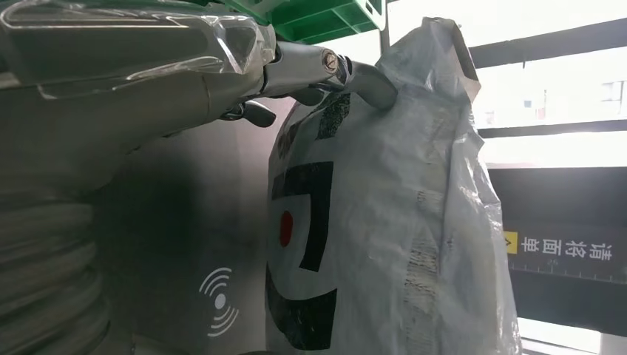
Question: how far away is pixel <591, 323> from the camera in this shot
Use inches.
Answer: 9in

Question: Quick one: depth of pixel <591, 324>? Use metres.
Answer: 0.24m

